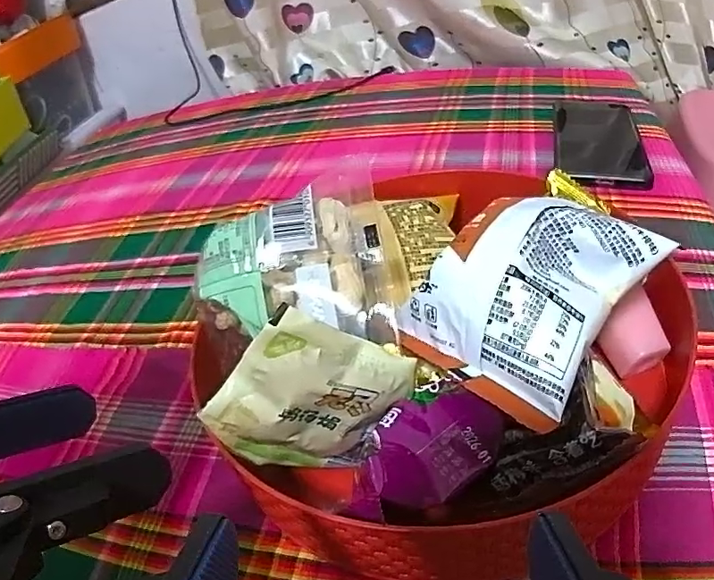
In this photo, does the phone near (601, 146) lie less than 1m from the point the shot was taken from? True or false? True.
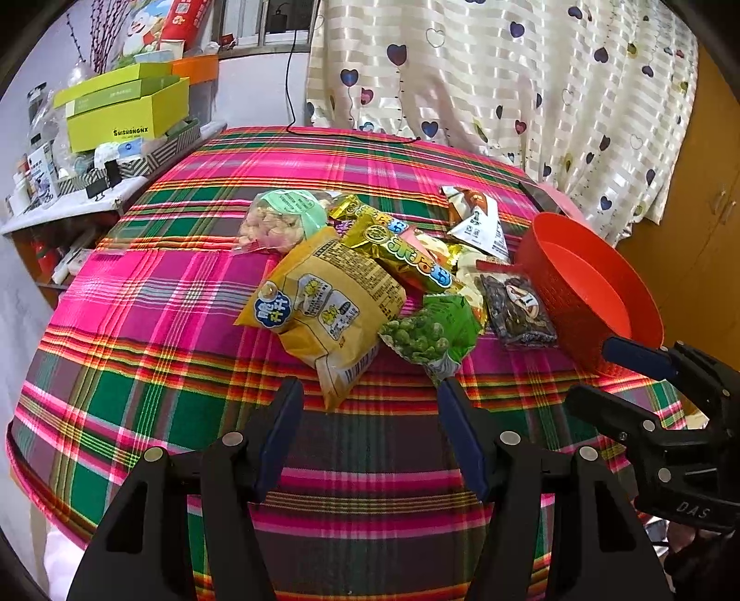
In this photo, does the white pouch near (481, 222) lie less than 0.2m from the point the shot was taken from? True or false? False.
